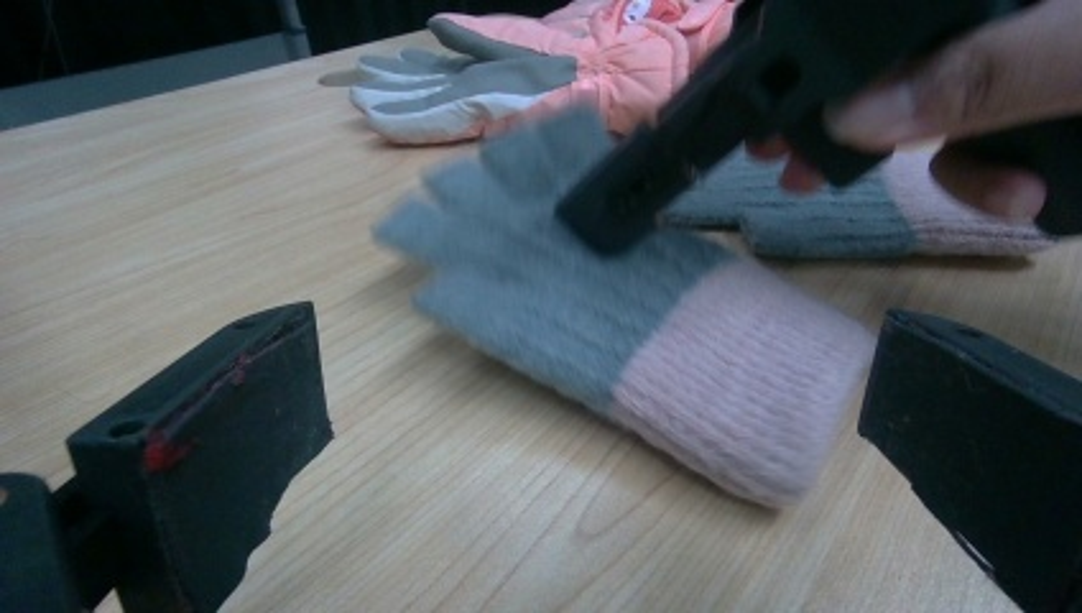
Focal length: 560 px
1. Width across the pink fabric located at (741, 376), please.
approx. 2.1in
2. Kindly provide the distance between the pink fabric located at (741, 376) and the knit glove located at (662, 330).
approx. 1.0in
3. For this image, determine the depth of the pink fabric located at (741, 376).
approx. 5.9in
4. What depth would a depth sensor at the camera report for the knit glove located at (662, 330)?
approx. 6.4in
